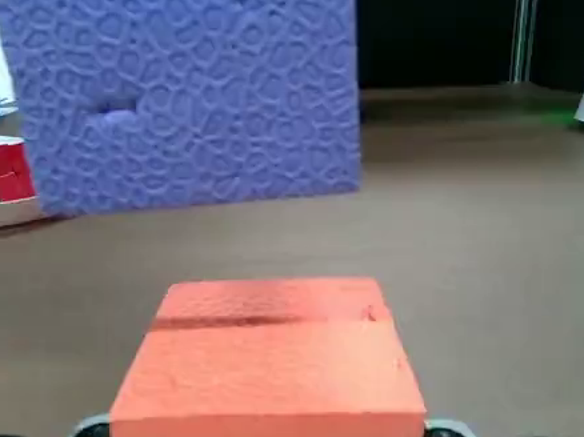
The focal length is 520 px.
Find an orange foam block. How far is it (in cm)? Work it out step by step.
Location: (267, 412)
Edge pixels: (115, 403), (423, 403)
Span in the image = 423 - 115 = 308 px
Real span: about 5.7 cm
Depth = focal length * real span / span in the image = 520 * 5.7 / 308 = 9.6 cm
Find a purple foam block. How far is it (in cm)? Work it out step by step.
Location: (178, 21)
Edge pixels: (5, 52), (354, 41)
Span in the image = sqrt((354 - 5)^2 + (52 - 41)^2) = 349 px
Real span: about 5.6 cm
Depth = focal length * real span / span in the image = 520 * 5.6 / 349 = 8.3 cm
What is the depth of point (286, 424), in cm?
9.1
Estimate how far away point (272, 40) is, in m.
0.082
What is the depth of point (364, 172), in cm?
51.5
